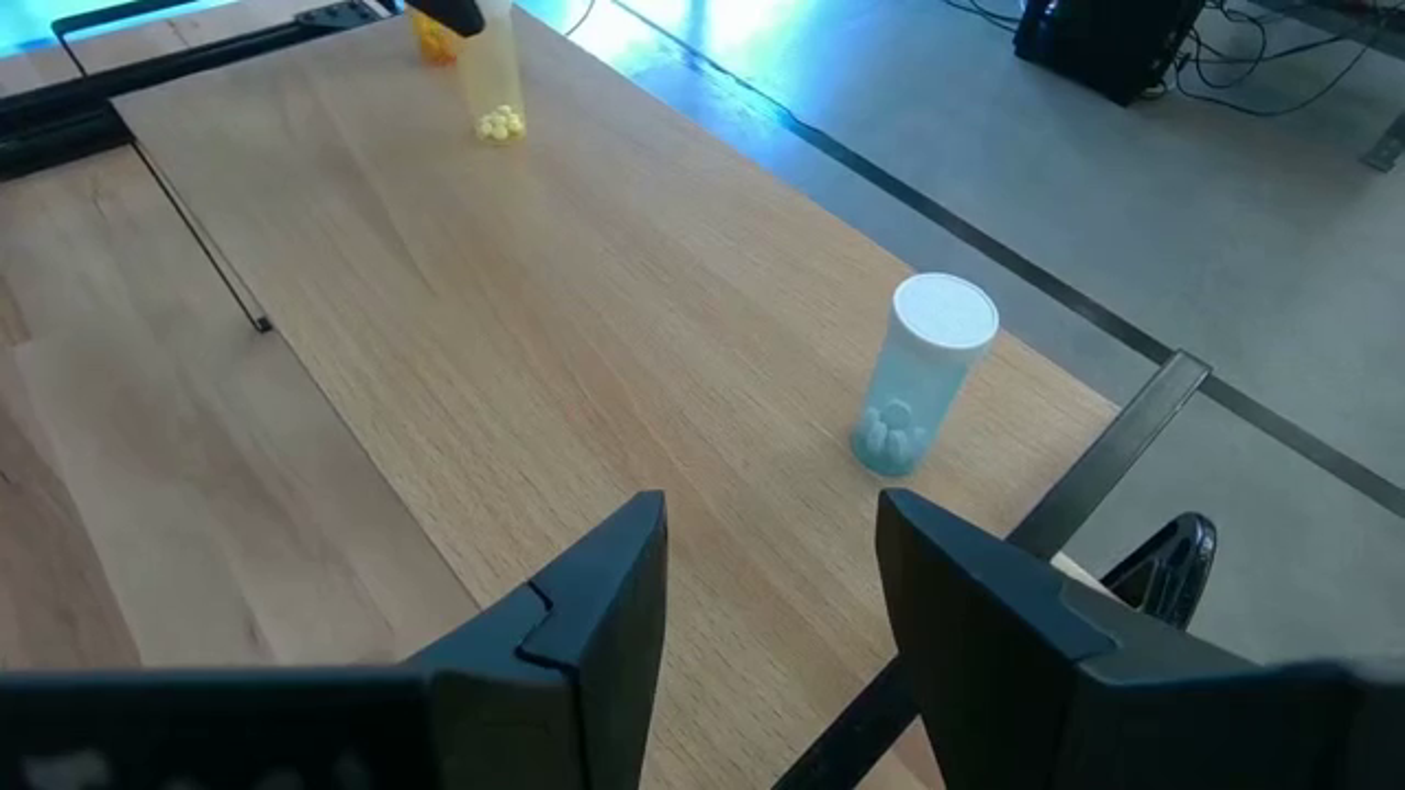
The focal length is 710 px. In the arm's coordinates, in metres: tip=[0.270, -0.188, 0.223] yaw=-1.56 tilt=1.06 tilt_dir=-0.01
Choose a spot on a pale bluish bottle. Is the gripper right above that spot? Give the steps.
Pale bluish bottle: at (945, 317)
Where the gripper would land: (744, 698)
Error right in the image ≈ 0.046 m
Error up in the image ≈ 0.072 m
Image right, in the arm's axes = (cos(yaw), sin(yaw)) = (cos(-1.56), sin(-1.56)) = (0.011, -1.000)
Image up, in the arm's axes = (-sin(yaw), cos(yaw)) = (1.000, 0.011)
Move = error right * image right + error up * image up = 0.046 * (0.011, -1.000) + 0.072 * (1.000, 0.011) = (0.073, -0.045) m
Target = tip + move = (0.270, -0.188) + (0.073, -0.045) = (0.343, -0.233) m
Distance to move = sqrt(0.073^2 + (-0.045)^2) = 0.086 m
Lined up (within 0.02 m)? 0.086 >= 0.02, so no
